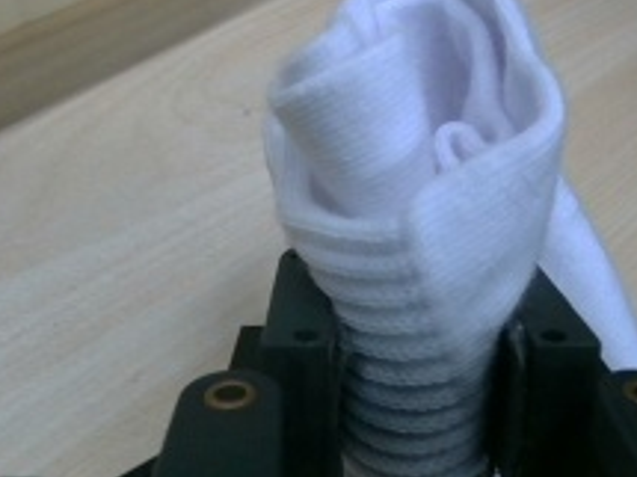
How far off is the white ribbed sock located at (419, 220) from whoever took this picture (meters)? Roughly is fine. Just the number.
0.08

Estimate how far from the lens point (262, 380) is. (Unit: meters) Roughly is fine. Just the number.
0.07

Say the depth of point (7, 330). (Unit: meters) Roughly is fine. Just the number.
0.17

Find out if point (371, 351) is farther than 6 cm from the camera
yes

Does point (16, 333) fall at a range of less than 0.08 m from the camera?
no

